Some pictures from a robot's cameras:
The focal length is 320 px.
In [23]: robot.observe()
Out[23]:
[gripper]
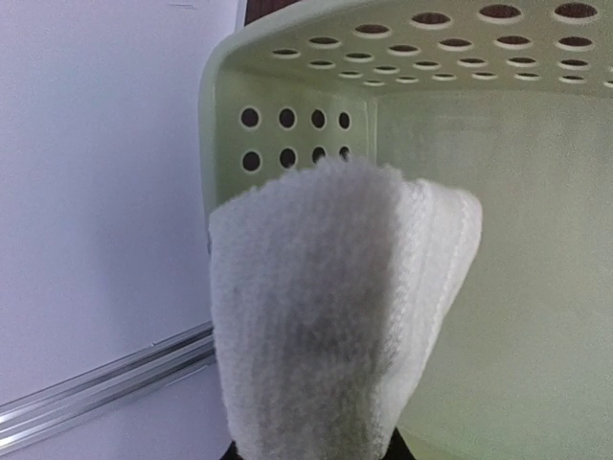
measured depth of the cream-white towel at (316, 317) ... 5cm
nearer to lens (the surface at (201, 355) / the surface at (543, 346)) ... The surface at (543, 346)
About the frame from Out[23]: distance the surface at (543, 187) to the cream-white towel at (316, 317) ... 10cm
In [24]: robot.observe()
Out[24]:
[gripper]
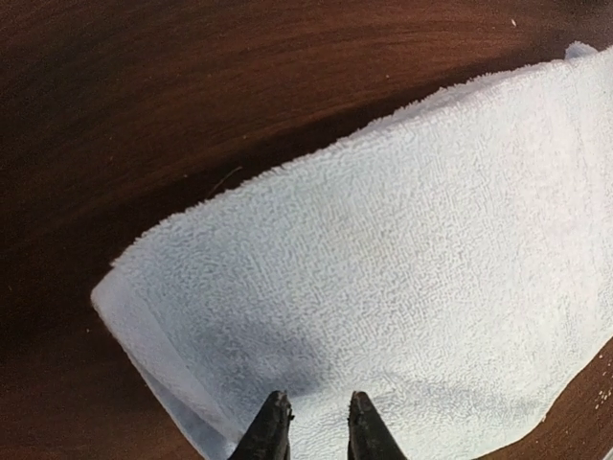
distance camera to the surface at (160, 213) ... 11cm
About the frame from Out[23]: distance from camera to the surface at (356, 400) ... 5cm
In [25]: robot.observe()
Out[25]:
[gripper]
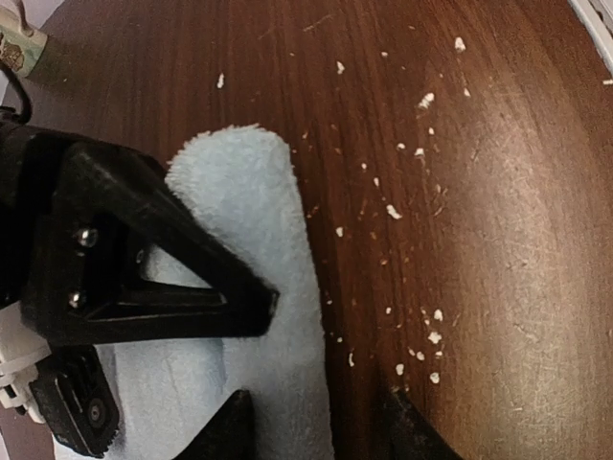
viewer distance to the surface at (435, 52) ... 11cm
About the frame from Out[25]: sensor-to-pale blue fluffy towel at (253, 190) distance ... 10cm
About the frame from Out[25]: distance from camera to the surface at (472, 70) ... 11cm
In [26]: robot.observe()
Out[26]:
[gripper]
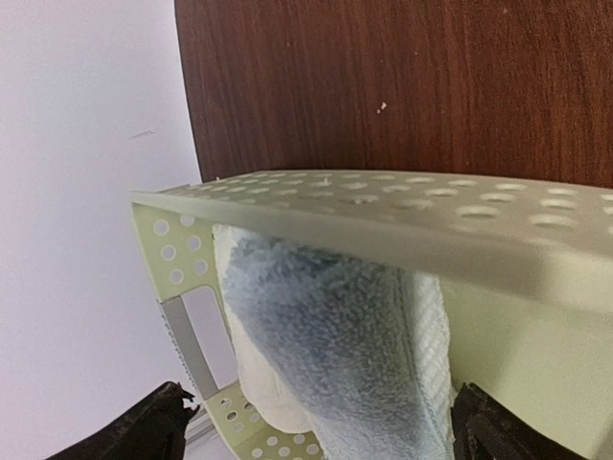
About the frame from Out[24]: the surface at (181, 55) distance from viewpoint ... 11cm
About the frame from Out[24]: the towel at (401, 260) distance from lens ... 12cm
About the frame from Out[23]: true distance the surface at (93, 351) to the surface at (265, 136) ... 26cm
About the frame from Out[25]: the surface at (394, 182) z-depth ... 12cm
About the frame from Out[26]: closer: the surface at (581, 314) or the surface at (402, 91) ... The surface at (581, 314)
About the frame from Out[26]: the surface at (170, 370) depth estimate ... 31cm
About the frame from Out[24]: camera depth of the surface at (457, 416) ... 12cm
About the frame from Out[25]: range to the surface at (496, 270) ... 10cm
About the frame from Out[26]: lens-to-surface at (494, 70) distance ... 9cm
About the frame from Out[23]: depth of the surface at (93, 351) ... 23cm
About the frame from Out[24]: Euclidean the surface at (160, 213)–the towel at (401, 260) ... 9cm
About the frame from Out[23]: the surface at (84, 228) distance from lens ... 20cm
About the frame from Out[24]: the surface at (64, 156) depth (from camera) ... 10cm
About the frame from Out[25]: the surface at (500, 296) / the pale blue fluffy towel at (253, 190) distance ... 9cm
